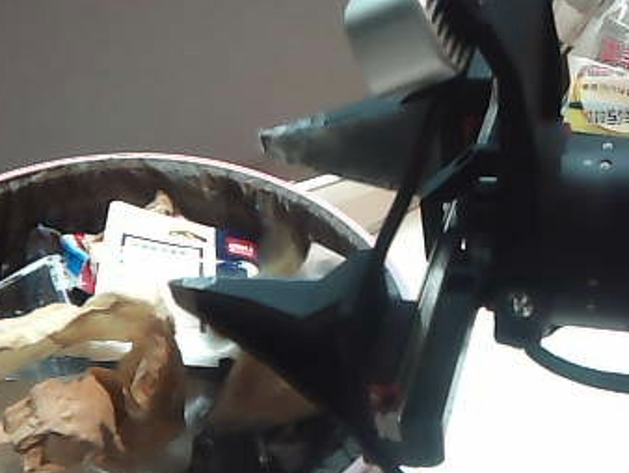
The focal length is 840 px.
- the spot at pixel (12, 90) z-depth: 62.8 cm
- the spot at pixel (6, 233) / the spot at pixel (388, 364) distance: 26.3 cm
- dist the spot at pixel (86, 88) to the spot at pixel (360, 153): 40.6 cm
